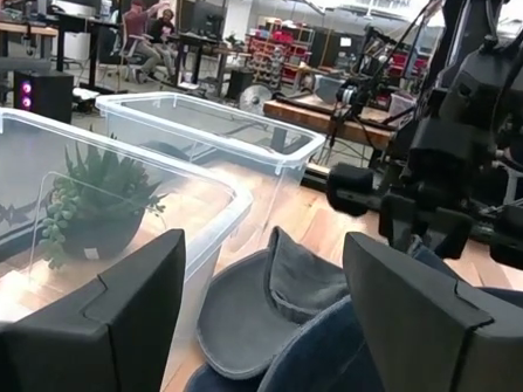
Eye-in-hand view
How far forward is the hat at (267, 294), measured from the fingertips along where the gripper points? 21.9 centimeters.
